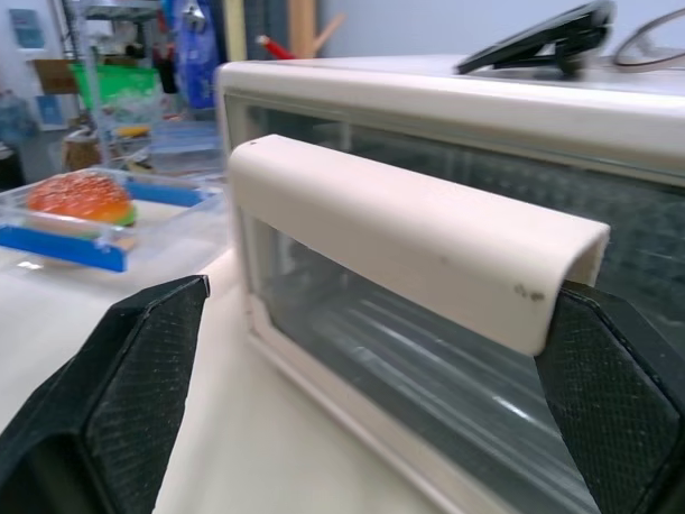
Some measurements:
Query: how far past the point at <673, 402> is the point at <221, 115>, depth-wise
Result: 18.3cm
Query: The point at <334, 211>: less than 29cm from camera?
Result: yes
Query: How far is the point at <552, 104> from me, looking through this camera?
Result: 11.8cm
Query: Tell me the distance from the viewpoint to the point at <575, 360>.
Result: 7.7cm
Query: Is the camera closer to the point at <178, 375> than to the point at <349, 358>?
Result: yes
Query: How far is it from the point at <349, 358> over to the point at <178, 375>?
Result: 17.8cm
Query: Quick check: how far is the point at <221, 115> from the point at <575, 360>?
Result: 21.8cm
